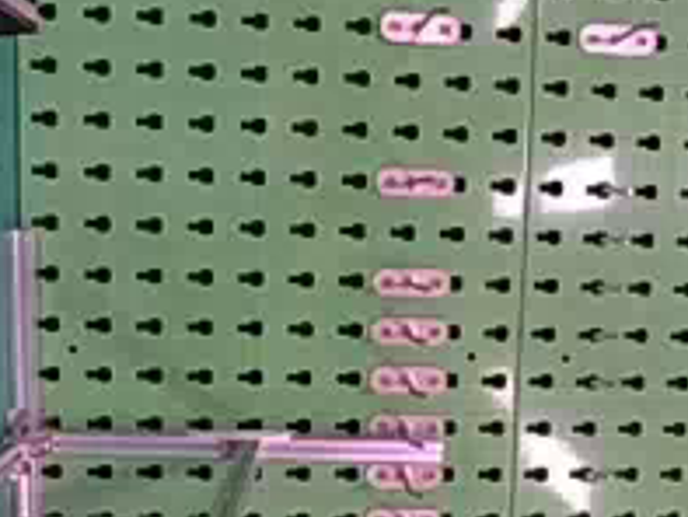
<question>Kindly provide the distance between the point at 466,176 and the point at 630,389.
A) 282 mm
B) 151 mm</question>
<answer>A) 282 mm</answer>
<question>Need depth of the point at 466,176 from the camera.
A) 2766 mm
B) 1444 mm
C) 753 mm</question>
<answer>C) 753 mm</answer>
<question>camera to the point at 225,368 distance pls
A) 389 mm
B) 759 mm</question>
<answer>B) 759 mm</answer>
